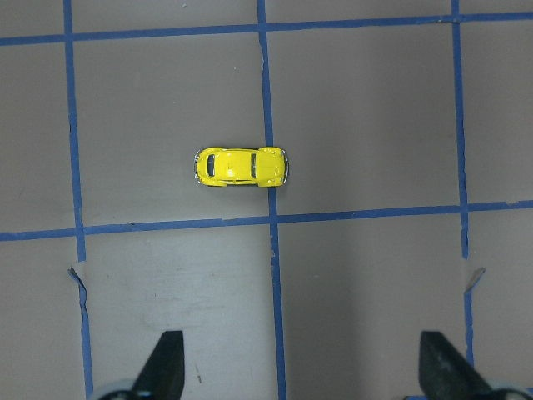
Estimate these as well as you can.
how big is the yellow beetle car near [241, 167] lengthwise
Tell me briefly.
4 in end to end.
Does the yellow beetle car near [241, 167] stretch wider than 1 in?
yes
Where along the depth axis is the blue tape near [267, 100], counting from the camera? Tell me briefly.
19 in.
